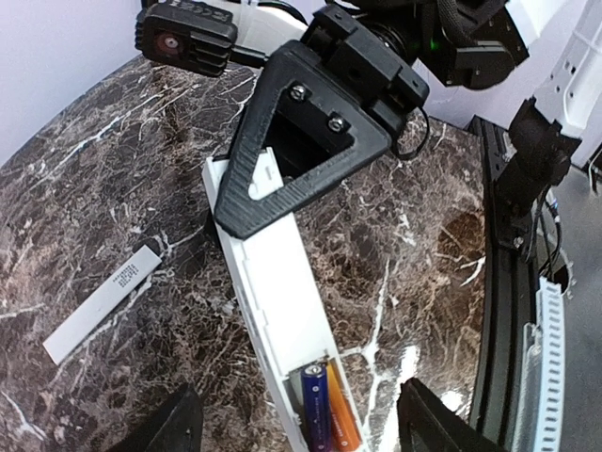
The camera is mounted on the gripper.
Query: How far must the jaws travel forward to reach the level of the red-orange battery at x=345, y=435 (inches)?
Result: 0.3 inches
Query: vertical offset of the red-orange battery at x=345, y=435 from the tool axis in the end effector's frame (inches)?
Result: Down: 1.6 inches
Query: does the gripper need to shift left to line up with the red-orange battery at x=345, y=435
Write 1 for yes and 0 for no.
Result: 0
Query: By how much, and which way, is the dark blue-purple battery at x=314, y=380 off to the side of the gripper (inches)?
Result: Right: 0.2 inches
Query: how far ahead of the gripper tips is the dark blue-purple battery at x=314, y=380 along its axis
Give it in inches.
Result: 0.7 inches
